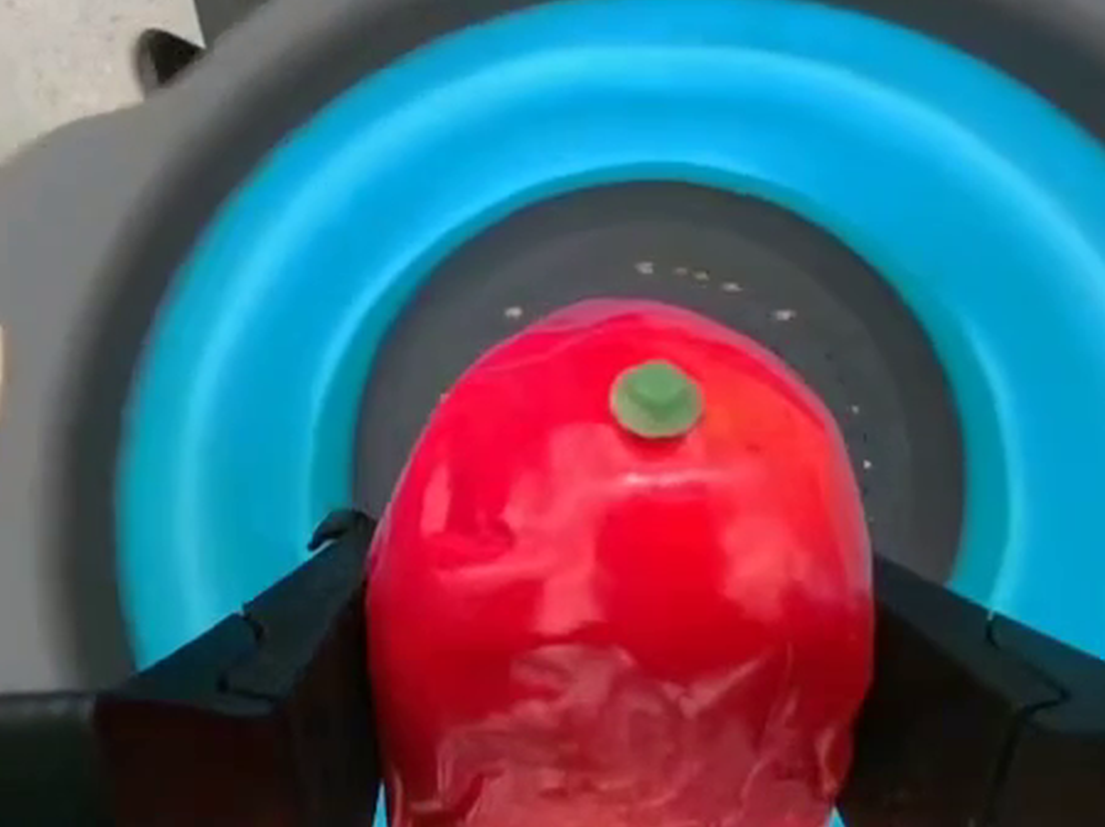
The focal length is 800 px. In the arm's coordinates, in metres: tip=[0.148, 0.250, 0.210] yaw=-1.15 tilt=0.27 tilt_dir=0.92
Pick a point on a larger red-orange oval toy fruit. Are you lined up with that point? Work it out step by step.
Larger red-orange oval toy fruit: at (621, 577)
Spot straight below the gripper: (589, 540)
Offset right in the image ≈ 0.005 m
Offset up in the image ≈ 0.008 m (measured in the arm's xy plane; from this camera angle, the point appears below the landing spot)
Image right, in the arm's axes = (cos(yaw), sin(yaw)) = (cos(-1.15), sin(-1.15)) = (0.408, -0.913)
Image up, in the arm's axes = (-sin(yaw), cos(yaw)) = (0.913, 0.408)
Move = offset right * image right + offset up * image up = 0.005 * (0.408, -0.913) + 0.008 * (0.913, 0.408) = (0.009, -0.001) m
Goal = tip + move = (0.148, 0.250) + (0.009, -0.001) = (0.157, 0.249) m
Length of the move = sqrt(0.009^2 + (-0.001)^2) = 0.009 m
Lined up (within 0.02 m)? 0.009 < 0.02, so yes
